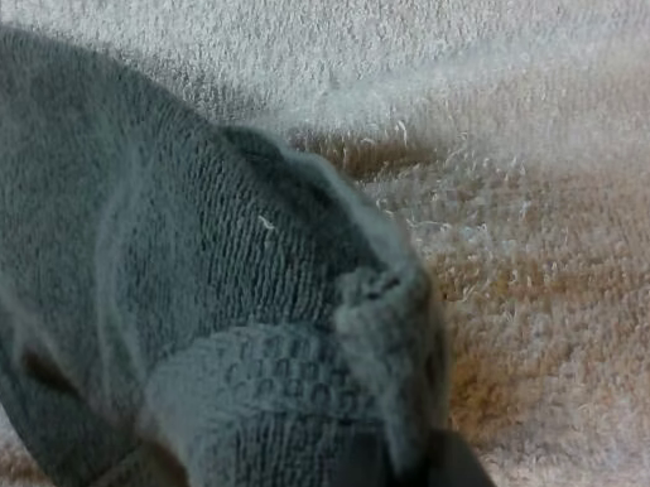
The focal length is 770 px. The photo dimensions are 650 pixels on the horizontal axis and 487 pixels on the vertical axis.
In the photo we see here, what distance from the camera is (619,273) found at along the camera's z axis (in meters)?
0.251

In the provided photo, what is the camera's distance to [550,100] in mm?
265

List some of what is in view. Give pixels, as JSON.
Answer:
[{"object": "towel", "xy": [203, 318]}]

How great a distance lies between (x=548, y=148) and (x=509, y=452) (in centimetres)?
10.6

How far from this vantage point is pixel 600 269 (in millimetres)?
254

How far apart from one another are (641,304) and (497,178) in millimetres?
65

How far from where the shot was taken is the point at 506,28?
27.3cm

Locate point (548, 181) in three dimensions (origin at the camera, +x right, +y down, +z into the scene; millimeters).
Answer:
(77, -22, 264)

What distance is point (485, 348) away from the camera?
0.877 ft

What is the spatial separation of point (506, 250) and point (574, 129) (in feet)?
0.155

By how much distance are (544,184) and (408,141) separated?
5.2cm

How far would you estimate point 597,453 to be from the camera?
250 mm

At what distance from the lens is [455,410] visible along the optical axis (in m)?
0.270

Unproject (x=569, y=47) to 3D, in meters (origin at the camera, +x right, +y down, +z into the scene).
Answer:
(0.084, -0.068, 0.263)

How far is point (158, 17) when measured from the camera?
1.089ft
